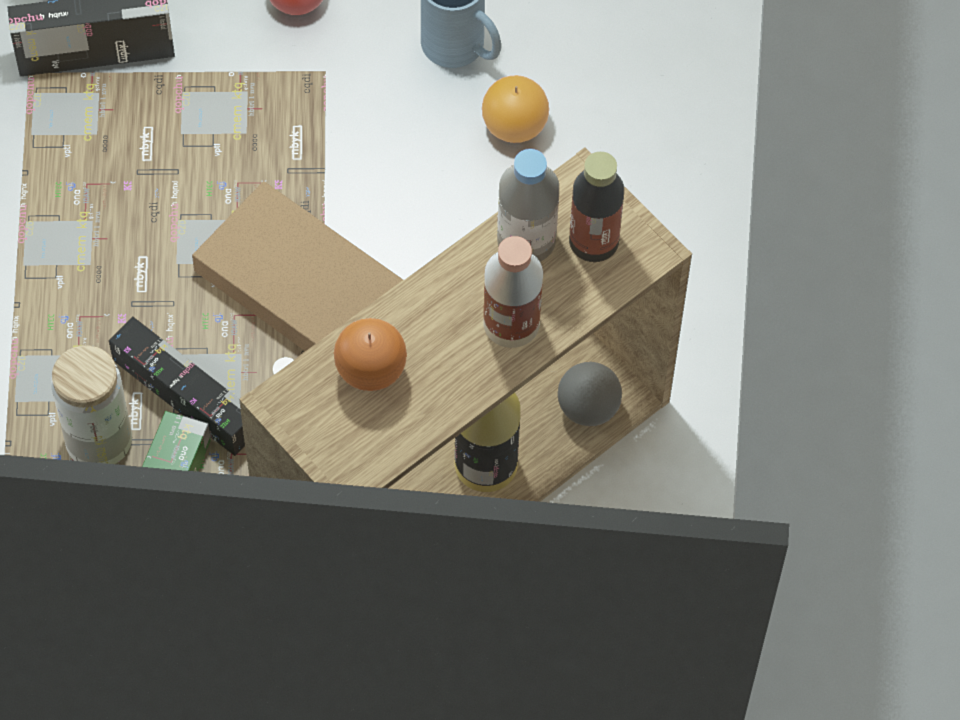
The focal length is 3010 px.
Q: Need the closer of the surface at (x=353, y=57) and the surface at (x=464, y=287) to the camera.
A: Closer: the surface at (x=464, y=287)
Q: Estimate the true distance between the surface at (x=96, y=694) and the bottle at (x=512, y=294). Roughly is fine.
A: Around 2 ft, point to point.
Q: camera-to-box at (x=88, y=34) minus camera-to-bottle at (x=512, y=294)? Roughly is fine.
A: Close to 2 ft.
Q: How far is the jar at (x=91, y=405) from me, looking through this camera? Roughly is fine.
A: Estimated at 10 ft.
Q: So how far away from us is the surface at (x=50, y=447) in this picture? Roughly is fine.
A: Its depth is about 10 ft.
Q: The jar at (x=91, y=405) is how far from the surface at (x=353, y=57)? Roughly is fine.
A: It comes to 2 ft.
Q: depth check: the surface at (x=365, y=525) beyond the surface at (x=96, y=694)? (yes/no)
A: no
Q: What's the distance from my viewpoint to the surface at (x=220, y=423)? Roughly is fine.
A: That's 10 ft.
